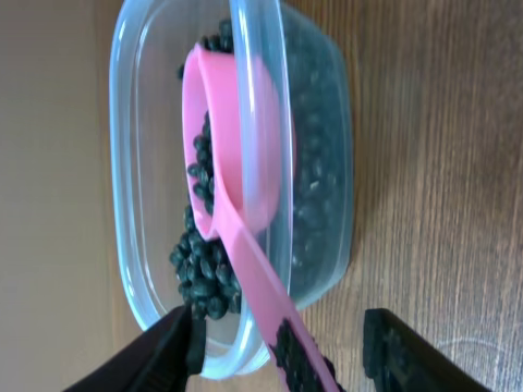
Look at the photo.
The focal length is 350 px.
the pink scoop horizontal side vs hand:
left
TCP advance needed to reach the pink scoop:
4.6 centimetres
Camera frame vertical offset sign from the gripper's centerline for the pink scoop:
up
